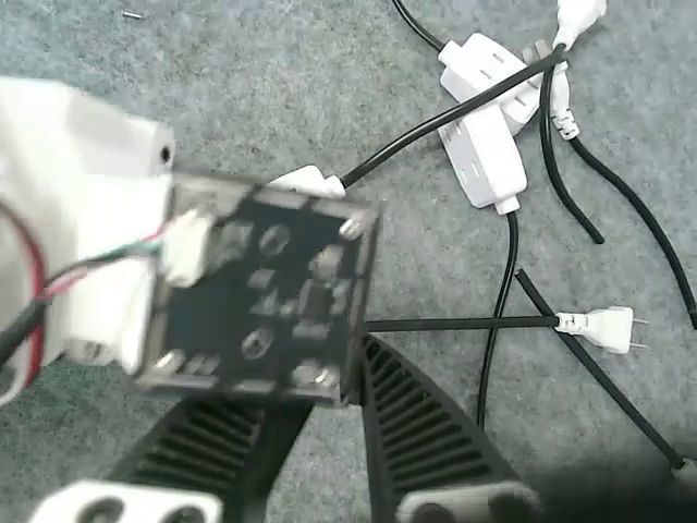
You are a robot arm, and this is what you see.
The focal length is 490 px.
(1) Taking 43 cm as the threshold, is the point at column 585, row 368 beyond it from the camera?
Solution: no
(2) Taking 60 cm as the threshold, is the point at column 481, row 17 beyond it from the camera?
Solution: no
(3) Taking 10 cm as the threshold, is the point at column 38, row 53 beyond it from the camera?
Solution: yes
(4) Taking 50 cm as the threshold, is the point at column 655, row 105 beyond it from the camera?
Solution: no
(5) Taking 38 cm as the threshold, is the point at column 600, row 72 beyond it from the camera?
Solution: no
